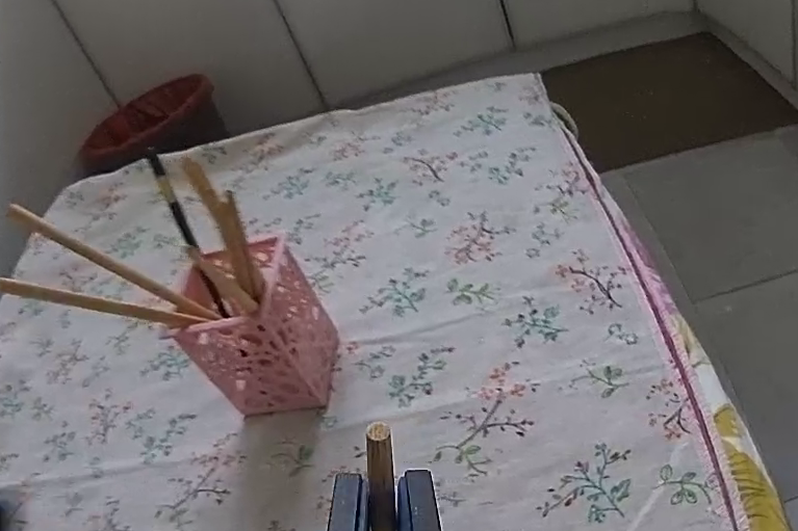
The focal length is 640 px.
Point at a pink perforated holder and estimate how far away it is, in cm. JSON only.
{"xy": [268, 359], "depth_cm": 39.8}
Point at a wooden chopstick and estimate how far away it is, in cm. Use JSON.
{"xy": [205, 312], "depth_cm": 40.3}
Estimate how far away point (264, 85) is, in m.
1.20
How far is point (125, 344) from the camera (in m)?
0.56
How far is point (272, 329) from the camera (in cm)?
38.0
